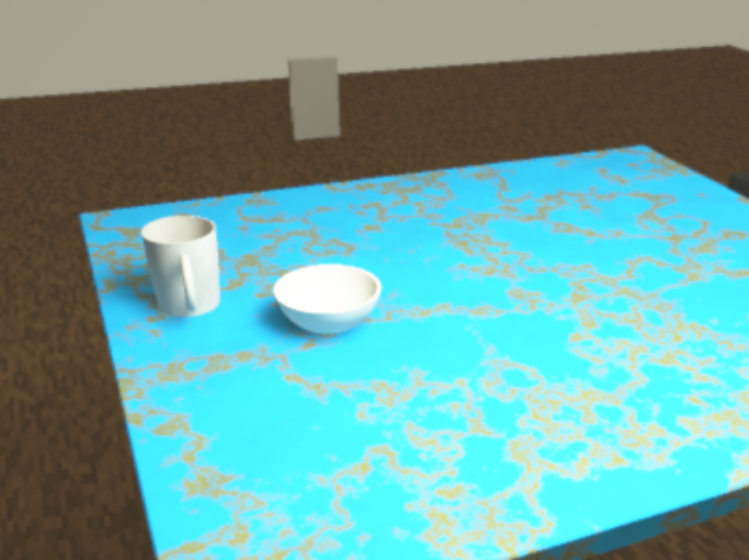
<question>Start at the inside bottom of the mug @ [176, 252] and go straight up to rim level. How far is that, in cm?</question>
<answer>~8.8 centimeters</answer>
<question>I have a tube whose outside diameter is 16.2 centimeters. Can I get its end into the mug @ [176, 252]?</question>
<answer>nope</answer>
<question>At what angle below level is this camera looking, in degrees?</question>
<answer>~26°</answer>
